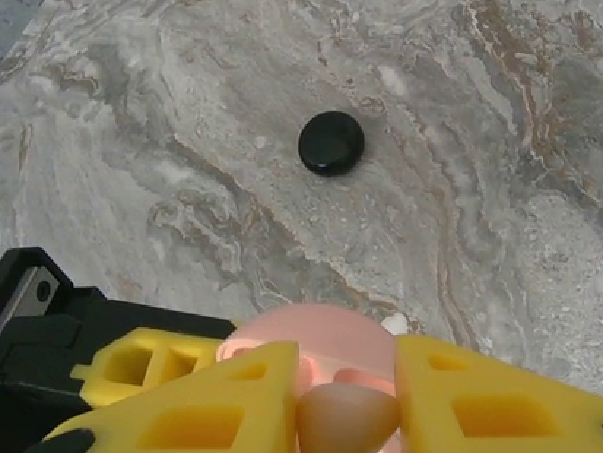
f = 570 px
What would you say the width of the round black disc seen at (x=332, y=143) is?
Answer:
48 millimetres
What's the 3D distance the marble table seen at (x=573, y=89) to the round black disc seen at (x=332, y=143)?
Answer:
166 millimetres
